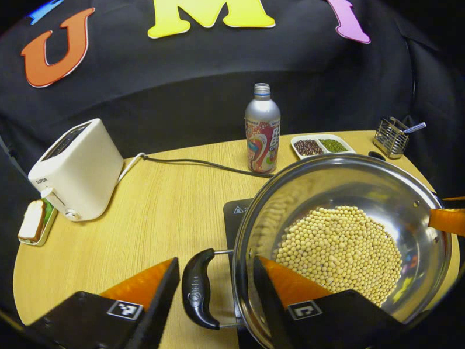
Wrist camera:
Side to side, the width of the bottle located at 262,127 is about 56 mm.
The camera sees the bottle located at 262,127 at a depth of 272 mm.
